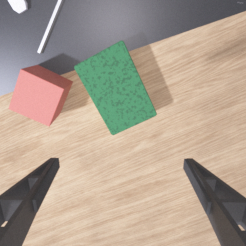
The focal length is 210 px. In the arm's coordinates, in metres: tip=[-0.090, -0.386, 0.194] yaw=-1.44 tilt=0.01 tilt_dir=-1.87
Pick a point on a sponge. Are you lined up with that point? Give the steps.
Sponge: pixel (116, 88)
Going straight down, the gripper lands at: (120, 103)
Gap right in the picture ≈ -0.005 m
Gap up in the picture ≈ 0.019 m
Picture right, in the arm's axes = (cos(yaw), sin(yaw)) = (cos(-1.44), sin(-1.44)) = (0.130, -0.991)
Picture up, in the arm's axes = (-sin(yaw), cos(yaw)) = (0.991, 0.130)
Move = gap right × picture right + gap up × picture up = -0.005 × (0.130, -0.991) + 0.019 × (0.991, 0.130) = (0.018, 0.007) m
Goal = tip + move = (-0.090, -0.386) + (0.018, 0.007) = (-0.072, -0.379) m
Length of the move = √(0.018² + 0.007²) = 0.019 m
Lined up (within 0.02 m)? 0.019 < 0.02, so yes
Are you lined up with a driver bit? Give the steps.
Driver bit: pixel (49, 26)
Going straight down, the gripper lands at: (120, 103)
Gap right in the picture ≈ -0.085 m
Gap up in the picture ≈ 0.090 m
Picture right, in the arm's axes = (cos(yaw), sin(yaw)) = (cos(-1.44), sin(-1.44)) = (0.130, -0.991)
Picture up, in the arm's axes = (-sin(yaw), cos(yaw)) = (0.991, 0.130)
Move = gap right × picture right + gap up × picture up = -0.085 × (0.130, -0.991) + 0.090 × (0.991, 0.130) = (0.078, 0.096) m
Goal = tip + move = (-0.090, -0.386) + (0.078, 0.096) = (-0.012, -0.290) m
Length of the move = √(0.078² + 0.096²) = 0.124 m
Lined up (within 0.02 m)? 0.124 ≥ 0.02, so no
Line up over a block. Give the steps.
Block: pixel (40, 94)
Going straight down, the gripper lands at: (120, 103)
Gap right in the picture ≈ -0.091 m
Gap up in the picture ≈ 0.016 m
Picture right, in the arm's axes = (cos(yaw), sin(yaw)) = (cos(-1.44), sin(-1.44)) = (0.130, -0.991)
Picture up, in the arm's axes = (-sin(yaw), cos(yaw)) = (0.991, 0.130)
Move = gap right × picture right + gap up × picture up = -0.091 × (0.130, -0.991) + 0.016 × (0.991, 0.130) = (0.004, 0.092) m
Goal = tip + move = (-0.090, -0.386) + (0.004, 0.092) = (-0.086, -0.294) m
Length of the move = √(0.004² + 0.092²) = 0.092 m
Lined up before moving (within 0.02 m)? 0.092 ≥ 0.02, so no
